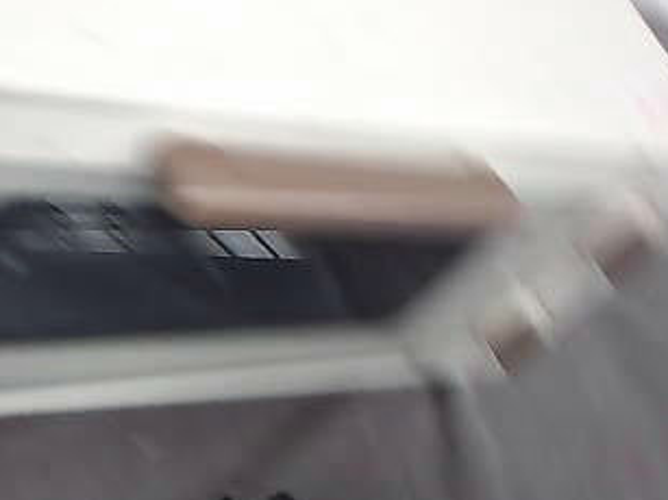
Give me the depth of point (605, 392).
The distance from the camera to point (605, 392) is 64.3 centimetres.
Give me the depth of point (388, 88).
The distance from the camera to point (388, 88) is 32.6 centimetres.
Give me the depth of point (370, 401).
The distance from the camera to point (370, 401) is 52.9 centimetres.
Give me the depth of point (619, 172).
The distance from the camera to point (619, 172) is 40.0 centimetres.
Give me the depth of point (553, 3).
The distance from the camera to point (553, 3) is 43.9 centimetres.
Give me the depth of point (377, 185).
The distance from the camera to point (377, 185) is 31.0 centimetres.
